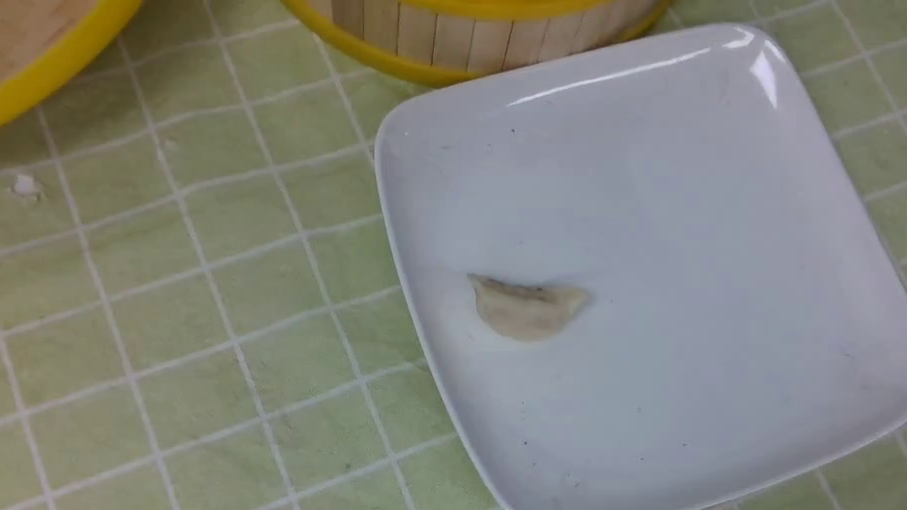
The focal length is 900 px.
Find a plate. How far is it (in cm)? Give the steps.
Location: (716, 298)
Edge pixels: (567, 58), (734, 498)
Span in pixels = √((734 - 567)² + (498 - 58)²) = 471 px
True span ≈ 23.3 cm
Depth = focal length × true span / span in pixels = 900 × 23.3 / 471 = 44.5 cm
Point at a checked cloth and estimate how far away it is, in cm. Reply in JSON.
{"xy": [137, 400], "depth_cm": 40.4}
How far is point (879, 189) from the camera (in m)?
0.48
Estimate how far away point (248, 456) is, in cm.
40.3
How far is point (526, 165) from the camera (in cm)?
45.4
